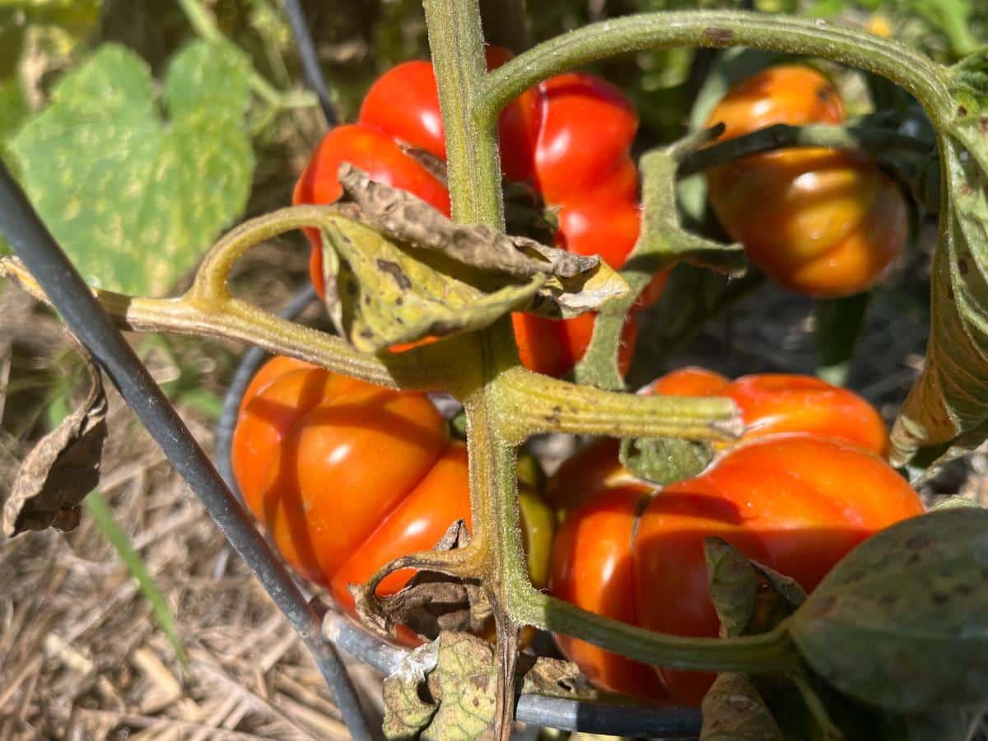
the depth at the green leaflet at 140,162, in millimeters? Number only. 442
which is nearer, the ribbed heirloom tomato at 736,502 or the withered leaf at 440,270 withered leaf
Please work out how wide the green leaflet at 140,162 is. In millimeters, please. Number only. 90
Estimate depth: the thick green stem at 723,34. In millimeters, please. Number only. 295
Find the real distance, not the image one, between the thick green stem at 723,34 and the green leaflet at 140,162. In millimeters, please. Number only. 229
